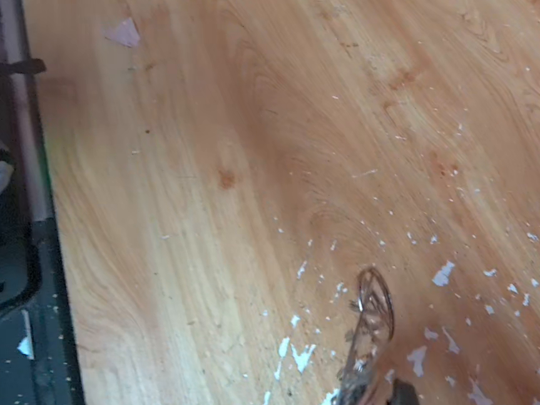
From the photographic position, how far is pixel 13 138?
392 millimetres

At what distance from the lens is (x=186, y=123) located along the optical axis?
0.372 m

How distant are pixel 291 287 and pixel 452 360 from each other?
116 millimetres

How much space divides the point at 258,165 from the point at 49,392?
181mm

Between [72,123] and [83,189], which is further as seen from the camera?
[72,123]

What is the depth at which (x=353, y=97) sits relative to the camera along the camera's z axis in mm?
355

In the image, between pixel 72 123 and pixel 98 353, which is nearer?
pixel 98 353

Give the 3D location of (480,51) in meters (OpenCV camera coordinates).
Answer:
(0.197, -0.134, 0.355)

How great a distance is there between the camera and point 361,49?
0.377m

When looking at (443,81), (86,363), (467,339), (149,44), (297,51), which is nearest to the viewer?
(467,339)

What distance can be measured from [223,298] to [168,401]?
0.061 meters

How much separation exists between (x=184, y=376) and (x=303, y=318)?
3.03 inches

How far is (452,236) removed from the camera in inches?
11.38

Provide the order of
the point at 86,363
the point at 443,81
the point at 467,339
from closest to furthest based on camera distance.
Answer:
the point at 467,339 → the point at 86,363 → the point at 443,81

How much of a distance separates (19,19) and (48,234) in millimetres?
219

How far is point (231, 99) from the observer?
0.376 metres

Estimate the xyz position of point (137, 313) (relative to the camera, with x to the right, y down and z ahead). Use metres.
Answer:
(-0.079, 0.066, 0.312)

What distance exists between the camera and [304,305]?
29.1 centimetres

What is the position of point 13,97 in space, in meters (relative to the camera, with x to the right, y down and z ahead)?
(-0.200, -0.083, 0.410)

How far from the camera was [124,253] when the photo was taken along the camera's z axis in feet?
1.089

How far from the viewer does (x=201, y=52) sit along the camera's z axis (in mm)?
403

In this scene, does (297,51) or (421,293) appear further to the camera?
(297,51)

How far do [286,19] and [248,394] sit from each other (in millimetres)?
303
